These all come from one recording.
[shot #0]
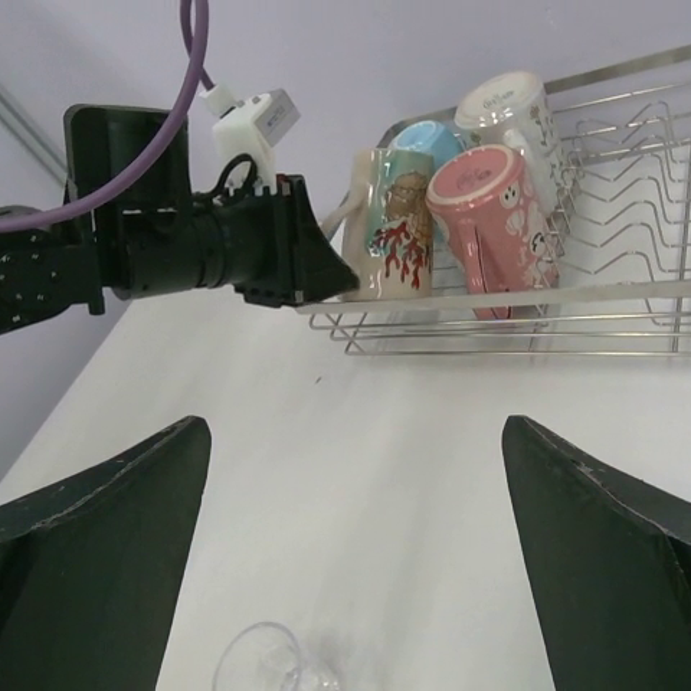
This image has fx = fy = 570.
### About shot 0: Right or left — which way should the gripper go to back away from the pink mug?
Left.

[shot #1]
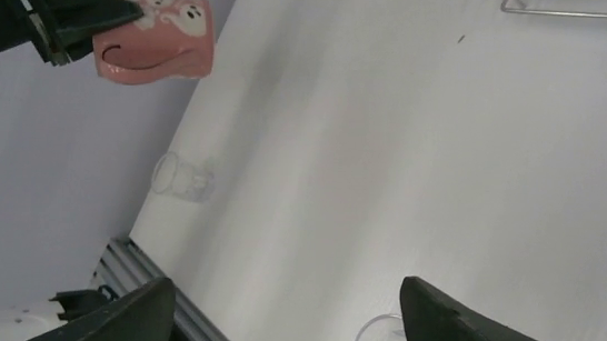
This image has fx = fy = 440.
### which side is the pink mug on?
Left.

